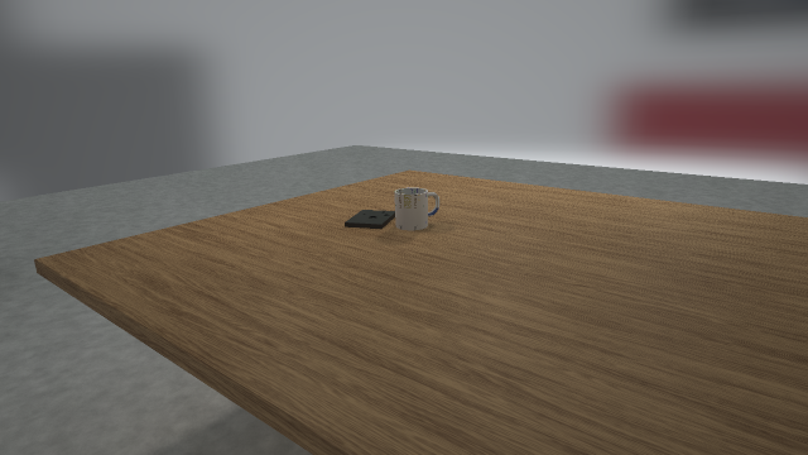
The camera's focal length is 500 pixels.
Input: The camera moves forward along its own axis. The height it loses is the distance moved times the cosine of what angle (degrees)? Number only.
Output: 74
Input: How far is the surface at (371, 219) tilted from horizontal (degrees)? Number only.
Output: 2
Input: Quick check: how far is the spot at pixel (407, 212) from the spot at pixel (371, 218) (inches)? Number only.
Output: 5
